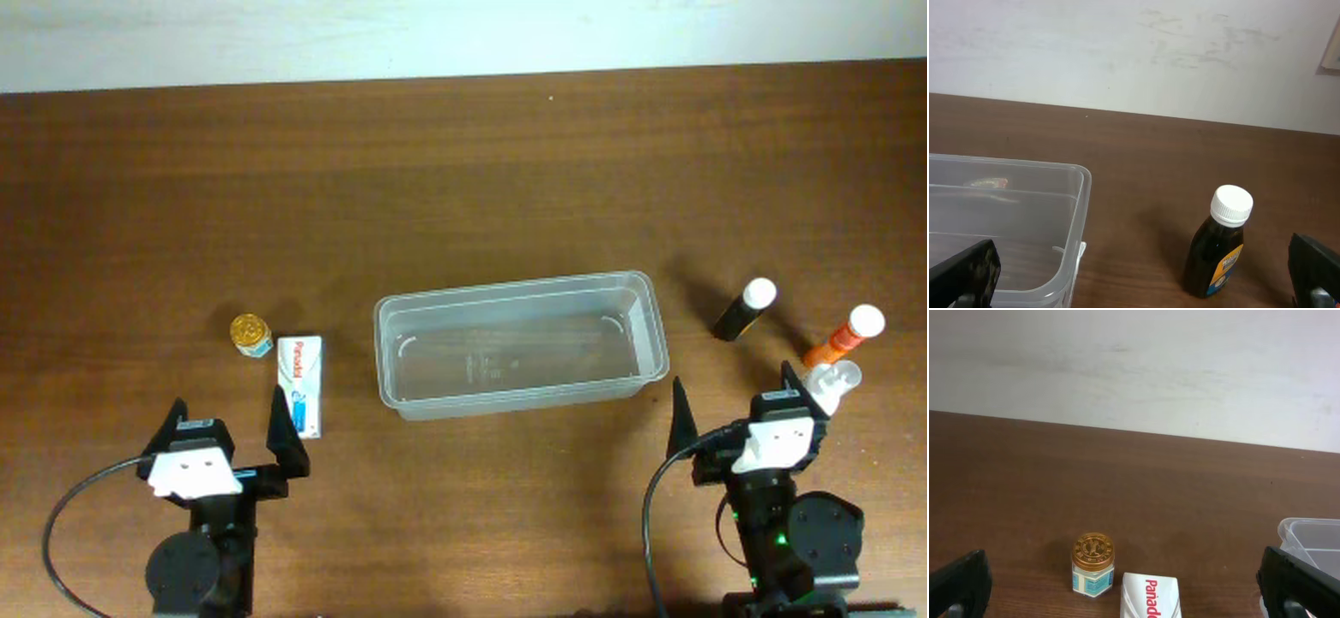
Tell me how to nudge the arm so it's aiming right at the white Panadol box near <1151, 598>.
Right 0.8 inches and down 5.4 inches

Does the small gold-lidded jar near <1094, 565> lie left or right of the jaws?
Left

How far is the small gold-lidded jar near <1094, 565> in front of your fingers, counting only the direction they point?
4.2 inches

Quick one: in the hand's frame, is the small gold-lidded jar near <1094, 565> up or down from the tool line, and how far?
Down 4.4 inches

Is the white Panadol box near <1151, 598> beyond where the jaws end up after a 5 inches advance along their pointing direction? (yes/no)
No

